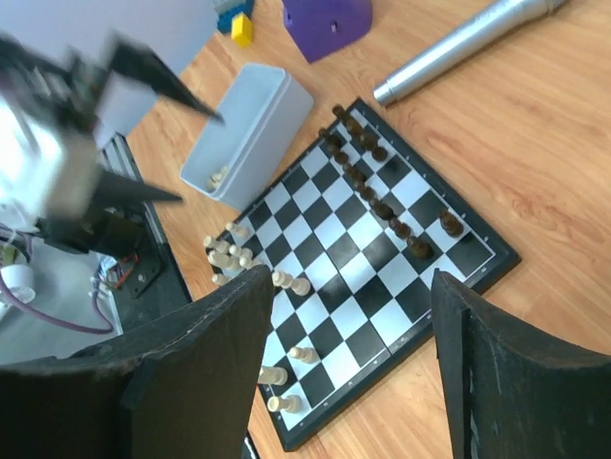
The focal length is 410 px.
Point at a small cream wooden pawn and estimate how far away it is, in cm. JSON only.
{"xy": [287, 404], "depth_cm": 38.5}
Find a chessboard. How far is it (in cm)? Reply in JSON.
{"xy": [318, 236], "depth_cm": 45.6}
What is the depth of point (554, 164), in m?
0.37
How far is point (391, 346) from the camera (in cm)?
37.1
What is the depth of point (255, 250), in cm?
49.7
